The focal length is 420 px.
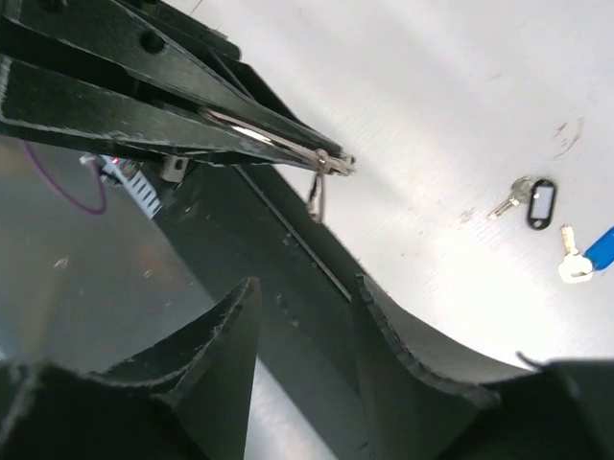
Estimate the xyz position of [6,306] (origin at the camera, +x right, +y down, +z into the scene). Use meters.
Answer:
(-0.440, 0.112, 0.601)

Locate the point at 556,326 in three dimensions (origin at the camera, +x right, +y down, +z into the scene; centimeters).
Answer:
(24.0, 9.3, 39.3)

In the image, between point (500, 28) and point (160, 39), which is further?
point (500, 28)

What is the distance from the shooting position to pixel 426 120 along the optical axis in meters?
0.42

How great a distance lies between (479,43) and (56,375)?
45.9 cm

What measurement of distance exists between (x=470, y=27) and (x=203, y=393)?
0.44 metres

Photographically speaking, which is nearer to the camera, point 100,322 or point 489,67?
point 489,67

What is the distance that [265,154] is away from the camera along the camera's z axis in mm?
166

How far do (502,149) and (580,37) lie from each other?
0.12 m

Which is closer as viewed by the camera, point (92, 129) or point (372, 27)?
point (92, 129)

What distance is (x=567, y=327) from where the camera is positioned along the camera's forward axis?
390 millimetres

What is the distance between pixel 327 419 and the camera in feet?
1.52

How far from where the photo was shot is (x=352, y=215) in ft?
1.47

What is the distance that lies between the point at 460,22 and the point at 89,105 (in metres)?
0.38

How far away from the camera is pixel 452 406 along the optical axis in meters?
0.05

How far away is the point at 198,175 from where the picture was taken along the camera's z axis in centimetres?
50.0

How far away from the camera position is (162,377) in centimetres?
6.4
